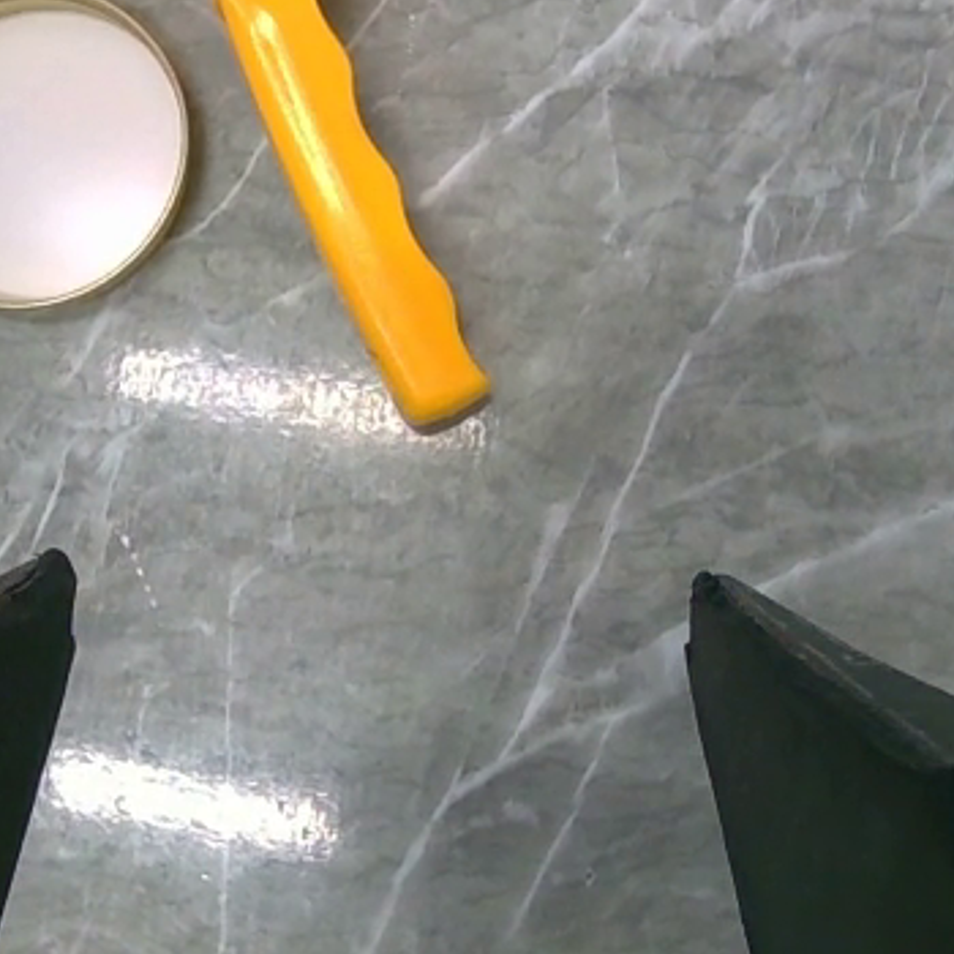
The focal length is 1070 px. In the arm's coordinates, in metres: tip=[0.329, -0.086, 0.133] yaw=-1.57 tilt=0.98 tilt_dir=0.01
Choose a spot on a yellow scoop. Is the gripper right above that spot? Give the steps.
Yellow scoop: at (333, 104)
Going straight down, the gripper lands at: (409, 584)
Offset right in the picture ≈ -0.018 m
Offset up in the picture ≈ 0.111 m
Picture right, in the arm's axes = (cos(yaw), sin(yaw)) = (cos(-1.57), sin(-1.57)) = (0.001, -1.000)
Picture up, in the arm's axes = (-sin(yaw), cos(yaw)) = (1.000, 0.001)
Move = offset right · picture right + offset up · picture up = -0.018 · (0.001, -1.000) + 0.111 · (1.000, 0.001) = (0.111, 0.018) m
Target = tip + move = (0.329, -0.086) + (0.111, 0.018) = (0.440, -0.068) m
Distance to move = √(0.111² + 0.018²) = 0.112 m
Lined up (within 0.02 m)? 0.112 ≥ 0.02, so no
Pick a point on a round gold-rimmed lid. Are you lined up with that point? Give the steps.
Round gold-rimmed lid: at (25, 143)
Going straight down, the gripper lands at: (409, 584)
Offset right in the picture ≈ -0.103 m
Offset up in the picture ≈ 0.115 m
Picture right, in the arm's axes = (cos(yaw), sin(yaw)) = (cos(-1.57), sin(-1.57)) = (0.001, -1.000)
Picture up, in the arm's axes = (-sin(yaw), cos(yaw)) = (1.000, 0.001)
Move = offset right · picture right + offset up · picture up = -0.103 · (0.001, -1.000) + 0.115 · (1.000, 0.001) = (0.115, 0.103) m
Target = tip + move = (0.329, -0.086) + (0.115, 0.103) = (0.444, 0.017) m
Distance to move = √(0.115² + 0.103²) = 0.154 m
Lined up (within 0.02 m)? 0.154 ≥ 0.02, so no
